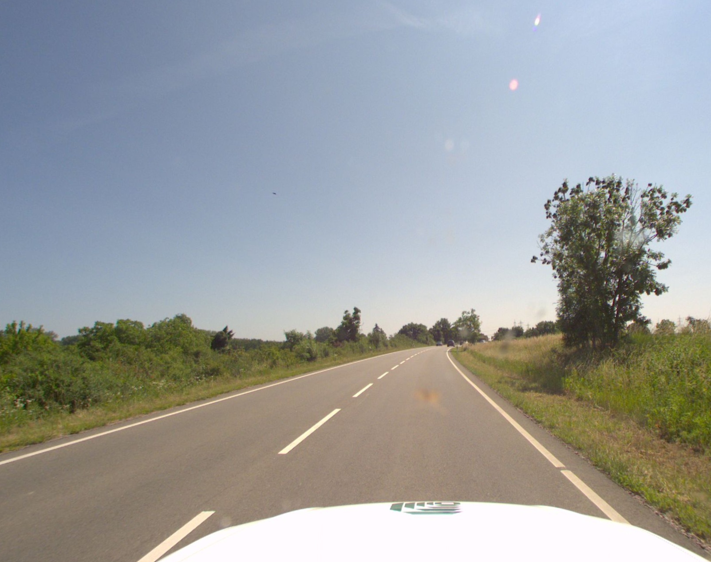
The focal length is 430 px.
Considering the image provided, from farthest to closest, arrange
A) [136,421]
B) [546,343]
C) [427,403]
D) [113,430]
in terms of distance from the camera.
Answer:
[546,343] > [427,403] > [136,421] > [113,430]

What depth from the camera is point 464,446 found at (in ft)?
18.8

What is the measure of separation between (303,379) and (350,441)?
1128cm

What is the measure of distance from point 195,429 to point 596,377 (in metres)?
9.11

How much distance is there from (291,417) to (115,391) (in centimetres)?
728

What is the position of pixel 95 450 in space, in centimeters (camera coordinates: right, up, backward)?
(-362, -239, -645)

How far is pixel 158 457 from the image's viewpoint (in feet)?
19.5

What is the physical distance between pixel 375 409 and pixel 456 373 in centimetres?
1073

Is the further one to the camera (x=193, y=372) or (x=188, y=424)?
(x=193, y=372)

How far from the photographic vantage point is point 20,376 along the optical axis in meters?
12.1

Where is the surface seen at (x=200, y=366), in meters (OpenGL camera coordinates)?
(-6.50, -3.72, -19.35)

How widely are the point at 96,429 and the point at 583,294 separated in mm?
18713

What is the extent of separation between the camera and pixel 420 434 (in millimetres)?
6547

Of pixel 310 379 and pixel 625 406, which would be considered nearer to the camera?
pixel 625 406

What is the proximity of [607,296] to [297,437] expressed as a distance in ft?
46.0

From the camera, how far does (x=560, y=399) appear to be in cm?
1005

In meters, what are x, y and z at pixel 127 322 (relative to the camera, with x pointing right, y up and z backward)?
(-34.45, -6.73, -72.21)

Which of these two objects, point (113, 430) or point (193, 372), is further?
point (193, 372)

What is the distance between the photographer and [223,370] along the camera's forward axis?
2019 centimetres

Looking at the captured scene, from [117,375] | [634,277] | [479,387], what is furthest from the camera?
[634,277]

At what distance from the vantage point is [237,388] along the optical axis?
48.2ft

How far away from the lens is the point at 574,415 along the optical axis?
7.95m

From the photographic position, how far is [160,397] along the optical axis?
13490 mm
